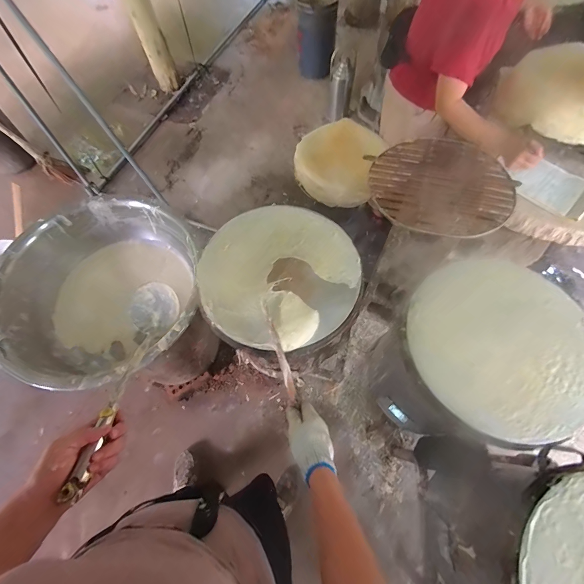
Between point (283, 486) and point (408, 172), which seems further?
point (283, 486)

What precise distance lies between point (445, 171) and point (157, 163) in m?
1.826

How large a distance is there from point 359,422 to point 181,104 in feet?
8.293

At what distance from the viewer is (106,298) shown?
1.006 m

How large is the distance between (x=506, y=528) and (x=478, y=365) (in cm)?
28.6

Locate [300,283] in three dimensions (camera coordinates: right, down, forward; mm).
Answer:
(19, -21, 727)

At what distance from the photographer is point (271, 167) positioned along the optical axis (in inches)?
79.49

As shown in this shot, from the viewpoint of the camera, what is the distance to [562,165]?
1.008 m

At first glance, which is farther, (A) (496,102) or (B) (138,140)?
(B) (138,140)

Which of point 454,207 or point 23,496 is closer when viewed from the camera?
point 23,496

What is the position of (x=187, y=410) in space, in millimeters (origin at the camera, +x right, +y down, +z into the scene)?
(-477, 540, 1402)

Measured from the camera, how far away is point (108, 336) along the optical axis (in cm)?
97.0

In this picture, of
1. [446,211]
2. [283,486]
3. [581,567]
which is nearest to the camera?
[581,567]

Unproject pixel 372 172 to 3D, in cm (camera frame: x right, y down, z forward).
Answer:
(23.5, -35.1, 90.1)

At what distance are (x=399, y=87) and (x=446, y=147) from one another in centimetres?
38.4

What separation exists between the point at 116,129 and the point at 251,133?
102.3 centimetres

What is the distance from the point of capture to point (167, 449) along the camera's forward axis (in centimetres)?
133.8

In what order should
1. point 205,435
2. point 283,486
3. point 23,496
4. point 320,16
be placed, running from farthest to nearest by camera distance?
1. point 320,16
2. point 205,435
3. point 283,486
4. point 23,496

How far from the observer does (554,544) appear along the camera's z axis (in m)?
0.509

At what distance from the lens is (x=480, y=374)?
0.614 meters

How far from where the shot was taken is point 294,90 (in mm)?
2157

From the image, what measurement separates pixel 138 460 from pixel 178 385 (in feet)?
1.126

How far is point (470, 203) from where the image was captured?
0.846m
